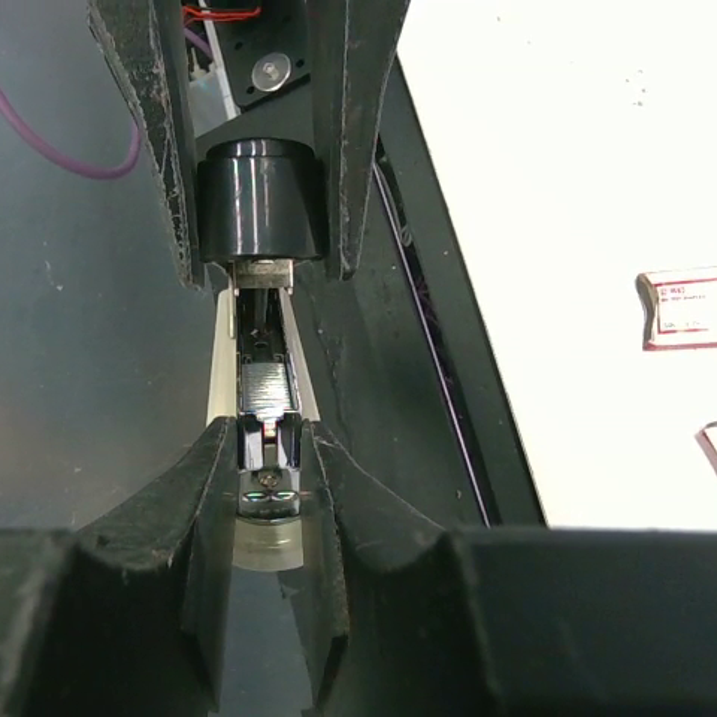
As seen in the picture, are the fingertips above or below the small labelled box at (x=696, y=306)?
Below.
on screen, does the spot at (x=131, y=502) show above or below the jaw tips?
Below.
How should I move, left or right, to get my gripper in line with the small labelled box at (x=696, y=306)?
Right.
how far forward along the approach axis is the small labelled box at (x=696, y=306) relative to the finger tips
12.4 cm.
